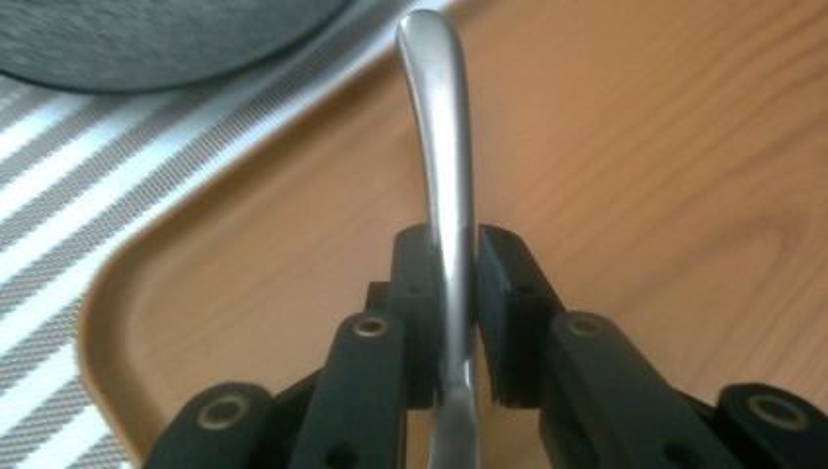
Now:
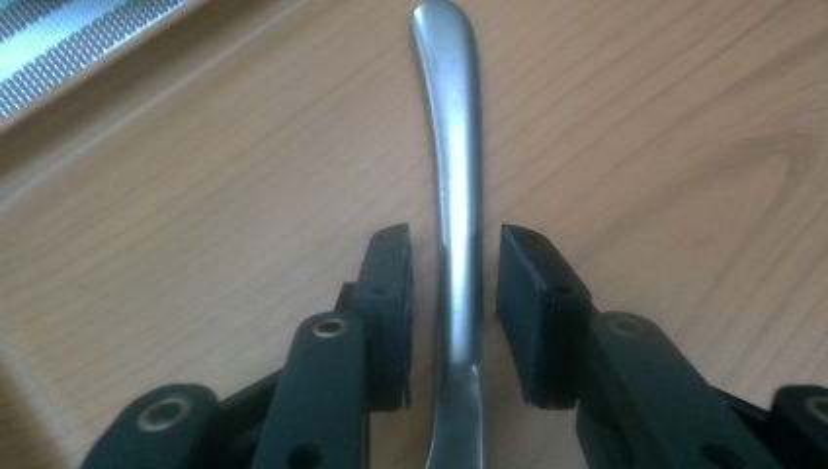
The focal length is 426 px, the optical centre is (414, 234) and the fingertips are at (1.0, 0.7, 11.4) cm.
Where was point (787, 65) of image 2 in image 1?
[777, 152]
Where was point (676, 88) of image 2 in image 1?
[683, 174]
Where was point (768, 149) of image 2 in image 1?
[763, 225]
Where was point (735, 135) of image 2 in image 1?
[734, 213]
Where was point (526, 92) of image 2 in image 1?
[556, 181]
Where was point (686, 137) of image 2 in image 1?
[692, 216]
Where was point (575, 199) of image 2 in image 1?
[600, 270]
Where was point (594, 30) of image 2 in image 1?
[611, 125]
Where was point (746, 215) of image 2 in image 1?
[746, 282]
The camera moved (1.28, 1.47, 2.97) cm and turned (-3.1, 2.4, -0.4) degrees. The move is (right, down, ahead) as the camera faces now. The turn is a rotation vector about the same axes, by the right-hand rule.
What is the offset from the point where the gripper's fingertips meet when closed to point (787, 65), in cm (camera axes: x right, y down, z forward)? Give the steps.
Match in image 1: (777, 152)
Lens distortion: small
Without the rotation = (777, 152) rotated by (3.1, -2.4, 0.4) degrees = (752, 133)
Parallax in y = 133 − 65 = 68 px
Pixels from centre = 133 − 234 = -101 px
Depth = (focal length × move down − pixels from centre × move ahead) ÷ parallax = (426 × 1.47 − (-101) × 2.97) ÷ 68 = (626.22 − (-299.97)) ÷ 68 = 926.19 ÷ 68 = 13.6 cm
Right of the camera ≈ 12.1 cm
Down from the camera ≈ -5.5 cm
Offset = (right, down, depth) − fingertips = (12.1, -5.5, 13.6) − (1.0, 0.7, 11.4) = (11.1, -6.2, 2.2) cm
Is that point where the fingertips would close? no
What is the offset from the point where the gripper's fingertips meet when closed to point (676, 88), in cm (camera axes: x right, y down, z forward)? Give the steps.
Match in image 1: (683, 174)
Lens distortion: small
Without the rotation = (683, 174) rotated by (3.1, -2.4, 0.4) degrees = (661, 154)
Parallax in y = 154 − 88 = 66 px
Pixels from centre = 154 − 234 = -80 px
Depth = (focal length × move down − pixels from centre × move ahead) ÷ parallax = (426 × 1.47 − (-80) × 2.97) ÷ 66 = (626.22 − (-237.6)) ÷ 66 = 863.82 ÷ 66 = 13.1 cm
Right of the camera = (x − centre x) × depth ÷ focal length = (676 − 414) × 13.1 ÷ 426 = 8.1 cm
Down from the camera = (y − centre y) × depth ÷ focal length = (88 − 234) × 13.1 ÷ 426 = -4.5 cm
Offset = (right, down, depth) − fingertips = (8.1, -4.5, 13.1) − (1.0, 0.7, 11.4) = (7.1, -5.2, 1.7) cm
Is that point where the fingertips would close? no
